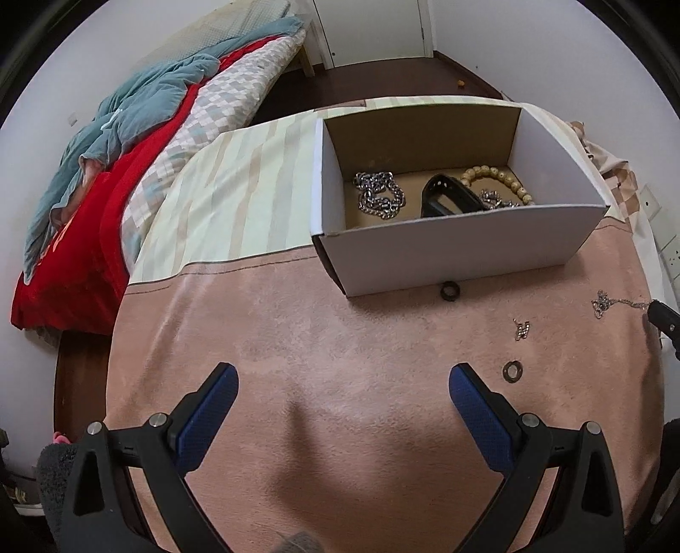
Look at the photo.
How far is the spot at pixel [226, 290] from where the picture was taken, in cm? 20.1
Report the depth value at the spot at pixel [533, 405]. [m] 0.117
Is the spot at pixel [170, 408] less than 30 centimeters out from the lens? yep
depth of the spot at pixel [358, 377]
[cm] 15.2
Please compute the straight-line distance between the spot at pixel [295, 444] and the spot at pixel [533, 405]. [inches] 6.0
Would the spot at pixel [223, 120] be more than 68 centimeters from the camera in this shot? nope
